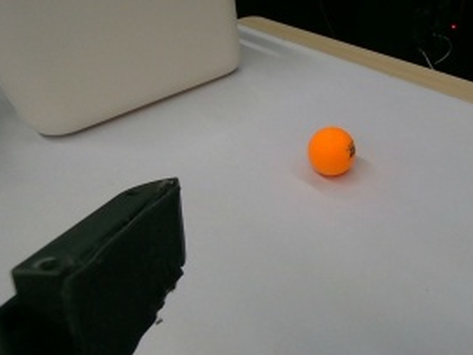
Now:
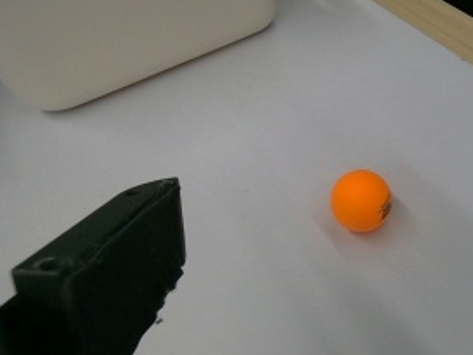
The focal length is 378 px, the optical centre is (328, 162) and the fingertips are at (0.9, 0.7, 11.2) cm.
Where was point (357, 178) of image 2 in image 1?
[327, 131]
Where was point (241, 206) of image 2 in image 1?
[233, 178]
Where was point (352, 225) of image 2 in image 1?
[326, 169]
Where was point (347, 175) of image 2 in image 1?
[318, 131]
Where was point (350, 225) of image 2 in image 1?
[324, 169]
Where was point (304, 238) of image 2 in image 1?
[288, 187]
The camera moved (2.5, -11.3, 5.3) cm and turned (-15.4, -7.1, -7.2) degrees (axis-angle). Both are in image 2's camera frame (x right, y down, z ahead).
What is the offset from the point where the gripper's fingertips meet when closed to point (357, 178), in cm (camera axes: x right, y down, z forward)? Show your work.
In image 1: (327, 131)
Lens distortion: small
Without the rotation = (327, 131) rotated by (15.4, 7.1, 7.2) degrees = (387, 26)
Disparity in y = 26 - 178 = -152 px
Pixels from centre = 26 - 162 = -136 px
Depth = (focal length * move down - pixels from centre * move ahead) / disparity = (378 * (-11.3) - (-136) * 5.3) / (-152) = (-4271.4 - (-720.8)) / (-152) = -3550.6 / (-152) = 23.4 cm
Right of the camera = (x - centre x) * depth / focal length = (357 - 328) * 23.4 / 378 = 1.8 cm
Down from the camera = (y - centre y) * depth / focal length = (178 - 162) * 23.4 / 378 = 1.0 cm
Offset = (right, down, depth) - fingertips = (1.8, 1.0, 23.4) - (0.9, 0.7, 11.2) = (0.9, 0.3, 12.2) cm
Would closing now pinch that exact spot? no
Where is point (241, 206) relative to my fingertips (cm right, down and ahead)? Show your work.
In image 1: (233, 178)
Lens distortion: small
Without the rotation = (233, 178) rotated by (15.4, 7.1, 7.2) degrees = (285, 67)
Disparity in y = 67 - 206 = -139 px
Pixels from centre = 67 - 162 = -95 px
Depth = (focal length * move down - pixels from centre * move ahead) / disparity = (378 * (-11.3) - (-95) * 5.3) / (-139) = (-4271.4 - (-503.5)) / (-139) = -3767.9 / (-139) = 27.1 cm
Right of the camera = (x - centre x) * depth / focal length = (241 - 328) * 27.1 / 378 = -6.2 cm
Down from the camera = (y - centre y) * depth / focal length = (206 - 162) * 27.1 / 378 = 3.2 cm
Offset = (right, down, depth) - fingertips = (-6.2, 3.2, 27.1) - (0.9, 0.7, 11.2) = (-7.1, 2.5, 15.9) cm
Would closing now pinch that exact spot? no
